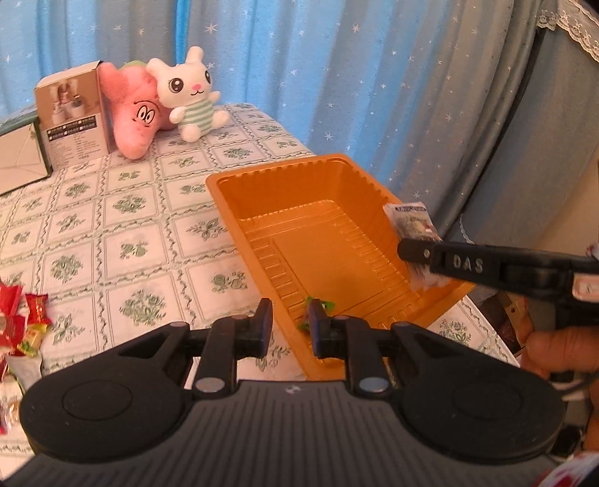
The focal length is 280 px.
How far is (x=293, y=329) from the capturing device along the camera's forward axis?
0.20 meters

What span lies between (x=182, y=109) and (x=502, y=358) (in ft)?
2.15

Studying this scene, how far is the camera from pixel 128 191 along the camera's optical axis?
385mm

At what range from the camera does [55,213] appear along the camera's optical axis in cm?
32.9

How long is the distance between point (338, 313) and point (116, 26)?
834mm

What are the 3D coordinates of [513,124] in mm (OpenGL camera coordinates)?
(877, 443, -781)

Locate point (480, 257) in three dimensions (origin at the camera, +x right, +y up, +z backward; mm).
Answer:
(101, -11, -125)

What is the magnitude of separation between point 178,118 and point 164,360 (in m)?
0.51

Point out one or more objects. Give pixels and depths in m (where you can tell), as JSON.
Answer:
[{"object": "patterned tablecloth", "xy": [124, 225], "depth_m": 0.336}, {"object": "packet", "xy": [412, 221], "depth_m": 0.239}, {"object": "small green-wrapped candy", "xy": [327, 306]}, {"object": "white bunny plush", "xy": [187, 94], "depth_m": 0.453}, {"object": "pink plush", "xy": [135, 112], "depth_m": 0.442}, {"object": "orange plastic tray", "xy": [240, 195], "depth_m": 0.356}]

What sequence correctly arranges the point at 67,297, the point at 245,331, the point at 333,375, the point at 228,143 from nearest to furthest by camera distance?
the point at 245,331, the point at 333,375, the point at 67,297, the point at 228,143

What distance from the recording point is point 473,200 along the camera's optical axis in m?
1.08

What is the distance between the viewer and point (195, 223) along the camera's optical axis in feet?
1.18

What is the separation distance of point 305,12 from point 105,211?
715 millimetres

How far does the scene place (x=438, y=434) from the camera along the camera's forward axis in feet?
0.13

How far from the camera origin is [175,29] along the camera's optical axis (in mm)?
507

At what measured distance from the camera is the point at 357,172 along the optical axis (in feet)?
1.27

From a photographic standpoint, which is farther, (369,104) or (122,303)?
(369,104)

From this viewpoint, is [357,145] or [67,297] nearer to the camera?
[67,297]
